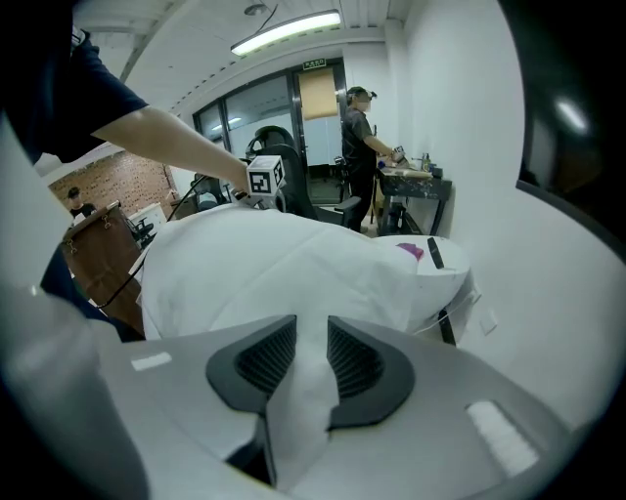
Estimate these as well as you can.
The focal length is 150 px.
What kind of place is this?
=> An indoor workshop or office
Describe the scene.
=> A wide-angle view looks past two black gripper fingers toward a large white cloth-like covering. On the left, an arm reaches in beside a white cube with black square markers. Behind it are a black office chair, glass panels, and a person in dark clothes standing at a workbench.
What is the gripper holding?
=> Nothing clearly visible
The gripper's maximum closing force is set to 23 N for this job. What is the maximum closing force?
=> 23 N
the person at (357, 128) further than 500mm from cam
=> yes
